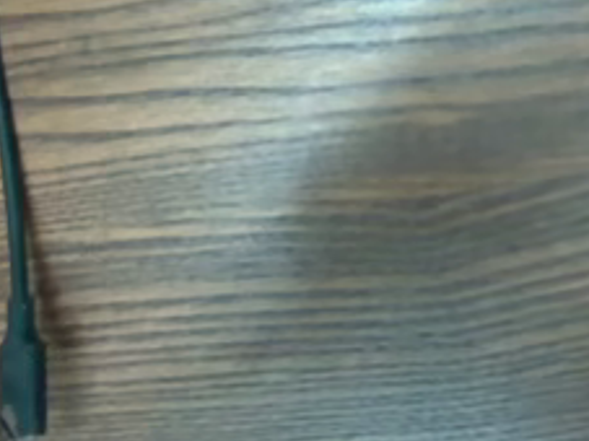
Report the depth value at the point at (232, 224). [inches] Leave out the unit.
8.7
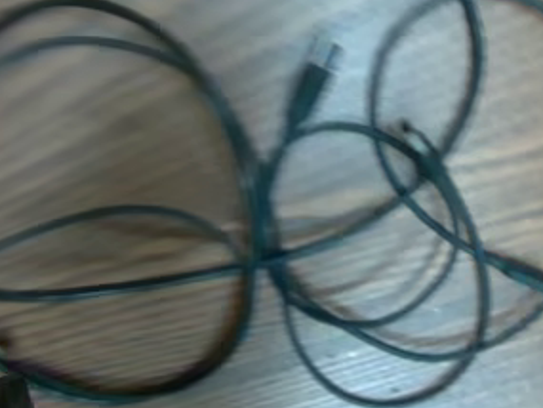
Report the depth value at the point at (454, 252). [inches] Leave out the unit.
12.1
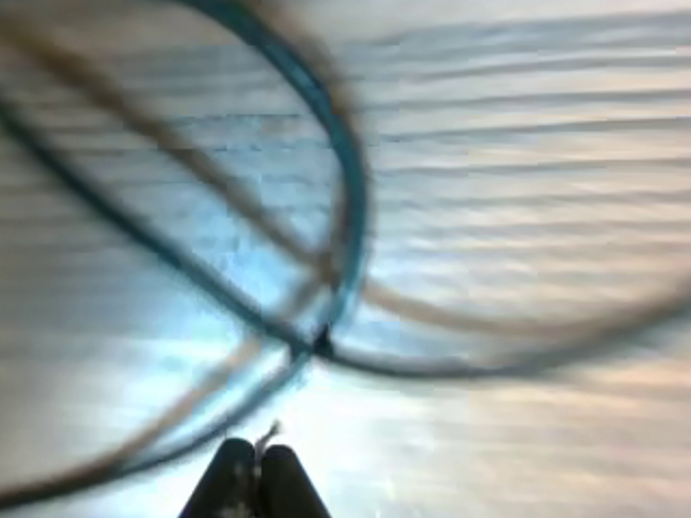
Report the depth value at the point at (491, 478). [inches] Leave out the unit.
8.1
